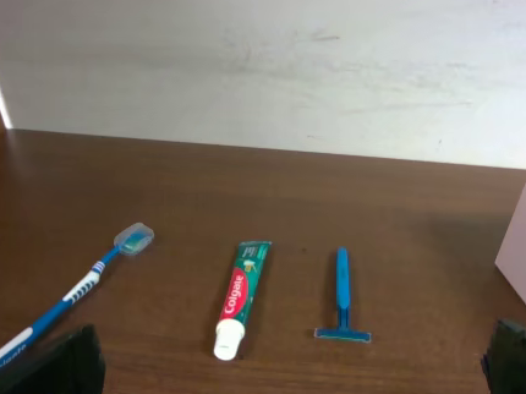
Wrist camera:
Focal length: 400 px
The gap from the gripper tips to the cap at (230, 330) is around 8.1 inches.
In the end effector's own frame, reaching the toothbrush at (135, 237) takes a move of 6.3 inches to the left, 5.2 inches down and 10.4 inches forward.
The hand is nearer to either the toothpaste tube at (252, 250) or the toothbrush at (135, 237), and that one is the toothpaste tube.
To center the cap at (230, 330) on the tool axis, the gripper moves 1.9 inches to the left and 5.4 inches down.
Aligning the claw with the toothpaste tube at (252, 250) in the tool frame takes 1.7 inches to the left and 5.3 inches down.
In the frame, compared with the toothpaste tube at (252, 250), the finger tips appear lower.
